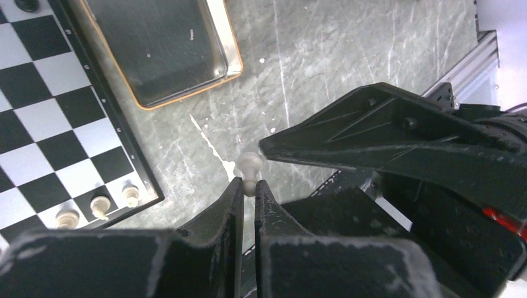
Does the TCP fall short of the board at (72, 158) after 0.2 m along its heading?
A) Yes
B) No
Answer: B
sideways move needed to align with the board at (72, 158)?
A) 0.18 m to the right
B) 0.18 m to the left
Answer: B
